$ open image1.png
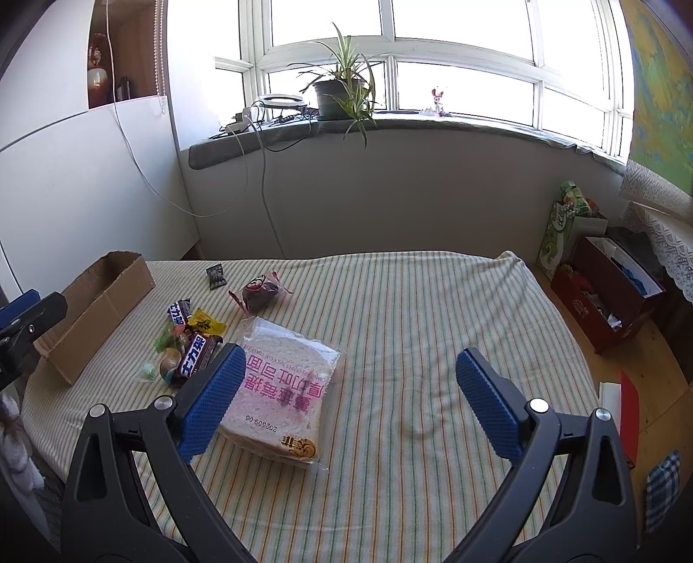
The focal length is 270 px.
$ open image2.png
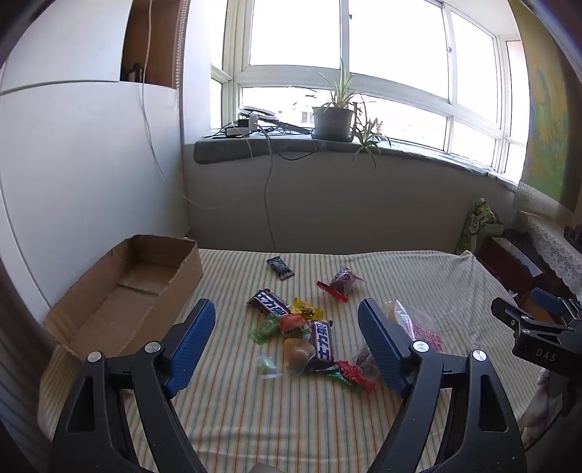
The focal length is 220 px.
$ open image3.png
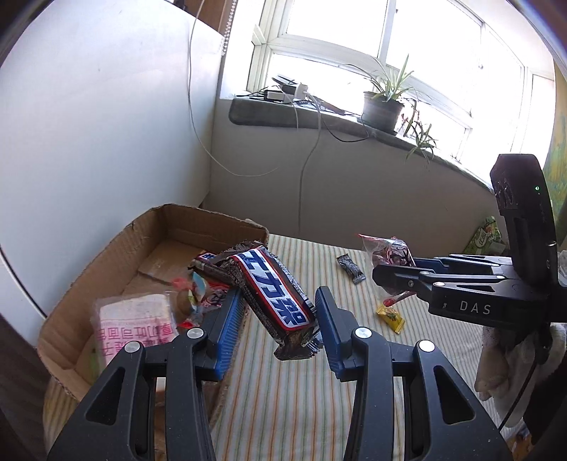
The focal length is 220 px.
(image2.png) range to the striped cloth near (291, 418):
174 mm
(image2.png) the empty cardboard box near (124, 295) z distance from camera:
303 mm
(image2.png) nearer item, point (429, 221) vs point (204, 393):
point (204, 393)
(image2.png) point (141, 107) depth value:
398 mm
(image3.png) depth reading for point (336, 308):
96 mm
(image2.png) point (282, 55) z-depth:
1067 mm
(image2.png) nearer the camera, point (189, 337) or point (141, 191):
point (189, 337)
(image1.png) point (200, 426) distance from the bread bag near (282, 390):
125 mm
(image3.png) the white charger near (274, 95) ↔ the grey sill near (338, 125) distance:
233 mm
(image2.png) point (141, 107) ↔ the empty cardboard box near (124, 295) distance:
448 mm
